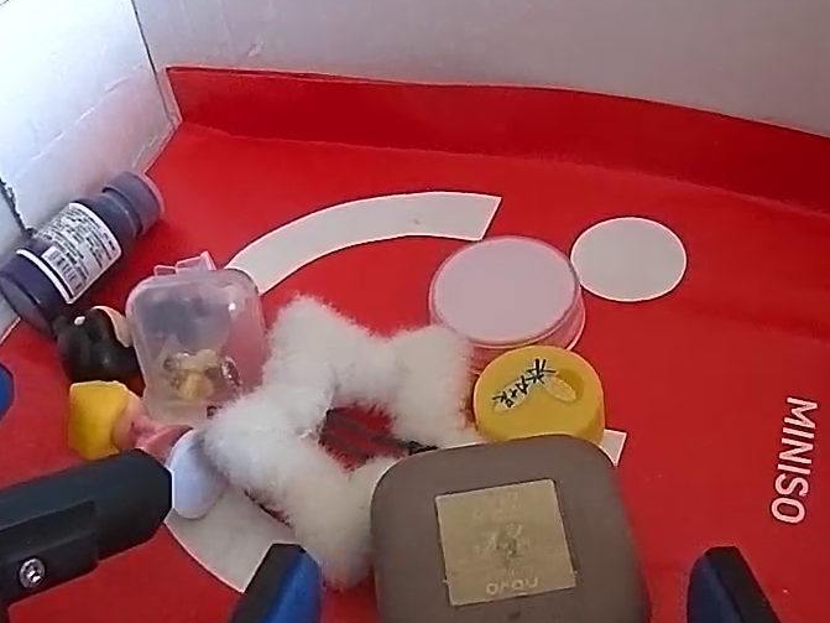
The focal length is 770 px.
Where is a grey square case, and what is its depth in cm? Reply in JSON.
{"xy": [512, 569], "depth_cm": 13.3}
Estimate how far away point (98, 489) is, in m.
0.12
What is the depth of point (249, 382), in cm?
17.9
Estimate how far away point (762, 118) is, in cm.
19.7
